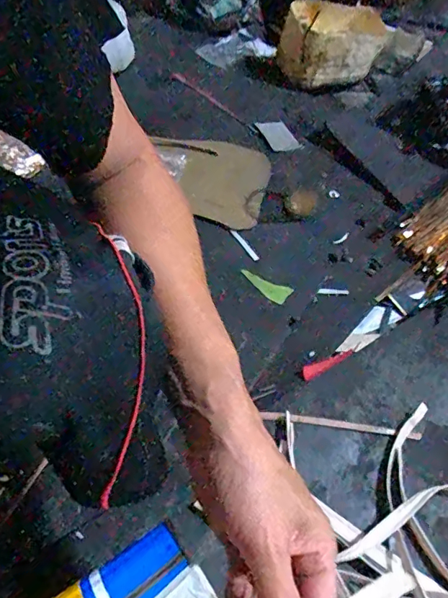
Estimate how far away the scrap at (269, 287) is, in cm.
65.0
